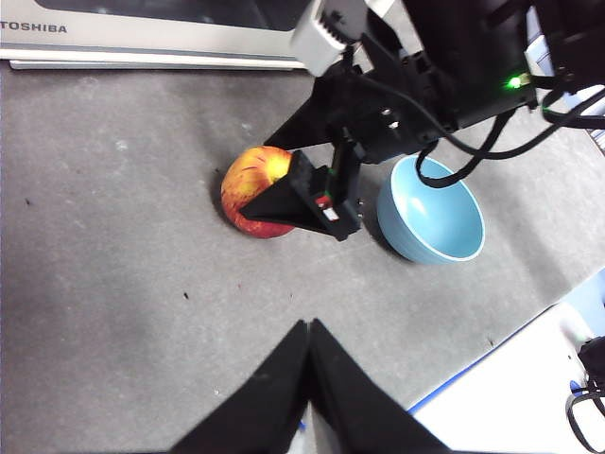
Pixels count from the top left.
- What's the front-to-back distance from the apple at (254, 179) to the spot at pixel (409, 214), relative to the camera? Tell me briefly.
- Close to 0.164 metres.
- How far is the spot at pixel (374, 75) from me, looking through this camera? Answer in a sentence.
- It's roughly 0.283 metres from the lens.
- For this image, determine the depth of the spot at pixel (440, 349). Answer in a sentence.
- The camera is 0.418 metres from the spot at pixel (440, 349).
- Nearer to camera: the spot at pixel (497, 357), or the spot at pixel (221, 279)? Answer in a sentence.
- The closer one is the spot at pixel (221, 279).
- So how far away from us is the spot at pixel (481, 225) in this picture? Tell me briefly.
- Roughly 0.448 metres.
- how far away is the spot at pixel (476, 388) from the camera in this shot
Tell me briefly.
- 0.419 metres.
